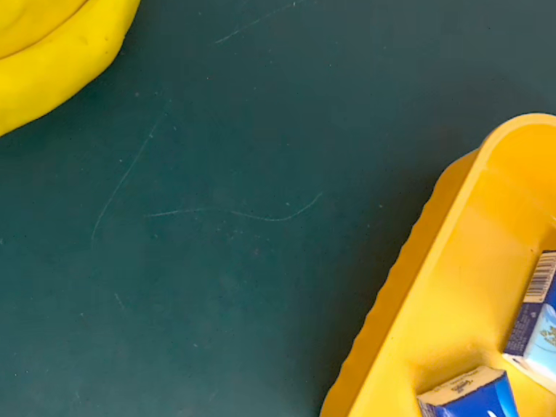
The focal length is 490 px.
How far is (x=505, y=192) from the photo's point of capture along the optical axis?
334 millimetres

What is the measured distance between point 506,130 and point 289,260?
0.460ft

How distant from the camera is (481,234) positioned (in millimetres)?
326

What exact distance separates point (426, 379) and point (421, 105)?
16.6 cm

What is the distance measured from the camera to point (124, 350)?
10.54 inches

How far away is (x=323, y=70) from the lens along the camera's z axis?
0.317 meters

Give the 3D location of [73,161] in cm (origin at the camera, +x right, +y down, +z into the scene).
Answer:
(-11.6, -2.5, 27.4)

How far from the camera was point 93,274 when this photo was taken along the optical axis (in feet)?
0.882

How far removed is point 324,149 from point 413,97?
0.074m

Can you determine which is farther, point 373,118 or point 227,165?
point 373,118

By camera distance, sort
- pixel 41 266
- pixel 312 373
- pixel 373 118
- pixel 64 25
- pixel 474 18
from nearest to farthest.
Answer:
1. pixel 64 25
2. pixel 41 266
3. pixel 312 373
4. pixel 373 118
5. pixel 474 18

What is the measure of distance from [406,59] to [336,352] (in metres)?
0.187

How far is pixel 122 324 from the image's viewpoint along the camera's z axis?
0.269m

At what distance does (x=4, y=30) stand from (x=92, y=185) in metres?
0.086

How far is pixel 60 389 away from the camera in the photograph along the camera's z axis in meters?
0.258

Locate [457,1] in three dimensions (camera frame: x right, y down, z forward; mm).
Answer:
(127, -138, 347)

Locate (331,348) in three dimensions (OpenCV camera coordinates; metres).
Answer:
(0.032, 0.078, 0.295)

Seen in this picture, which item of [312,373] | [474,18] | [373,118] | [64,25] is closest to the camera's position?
[64,25]

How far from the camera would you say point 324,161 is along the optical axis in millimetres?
309

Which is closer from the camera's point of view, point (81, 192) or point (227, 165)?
point (81, 192)

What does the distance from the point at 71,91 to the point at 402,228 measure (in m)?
0.208

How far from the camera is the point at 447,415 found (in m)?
0.282

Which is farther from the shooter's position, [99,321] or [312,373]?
[312,373]
